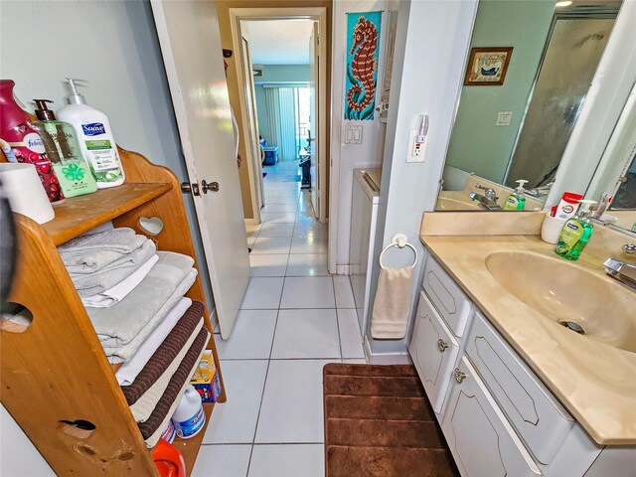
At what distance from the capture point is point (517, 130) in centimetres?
110

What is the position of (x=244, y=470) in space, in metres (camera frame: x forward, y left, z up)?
(1.06, 0.30, -0.95)

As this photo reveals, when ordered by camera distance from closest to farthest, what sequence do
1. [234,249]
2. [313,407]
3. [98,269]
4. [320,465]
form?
1. [98,269]
2. [320,465]
3. [313,407]
4. [234,249]

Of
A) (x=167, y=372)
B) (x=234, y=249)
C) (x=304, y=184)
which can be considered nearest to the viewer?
(x=167, y=372)

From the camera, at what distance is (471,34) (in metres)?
0.87

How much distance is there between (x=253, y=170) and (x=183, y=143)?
7.03 ft

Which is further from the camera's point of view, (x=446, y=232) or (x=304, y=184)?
(x=304, y=184)

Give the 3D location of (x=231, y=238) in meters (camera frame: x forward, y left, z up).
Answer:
(1.71, 0.57, 0.00)

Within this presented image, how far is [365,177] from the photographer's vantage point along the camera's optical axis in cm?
168

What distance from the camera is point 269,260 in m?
2.59

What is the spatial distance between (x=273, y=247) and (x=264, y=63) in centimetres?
551

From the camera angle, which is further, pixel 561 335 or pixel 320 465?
pixel 320 465

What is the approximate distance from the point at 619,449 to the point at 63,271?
105cm

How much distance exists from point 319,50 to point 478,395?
283cm

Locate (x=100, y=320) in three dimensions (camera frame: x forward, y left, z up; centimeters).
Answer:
(58, 49, -18)

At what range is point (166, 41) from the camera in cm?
96

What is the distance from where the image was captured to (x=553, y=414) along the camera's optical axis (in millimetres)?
541

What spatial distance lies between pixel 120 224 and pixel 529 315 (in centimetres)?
128

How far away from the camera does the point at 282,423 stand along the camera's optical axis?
122cm

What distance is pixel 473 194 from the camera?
3.83ft

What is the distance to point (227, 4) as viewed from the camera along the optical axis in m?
2.37

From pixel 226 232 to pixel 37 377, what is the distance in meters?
1.11
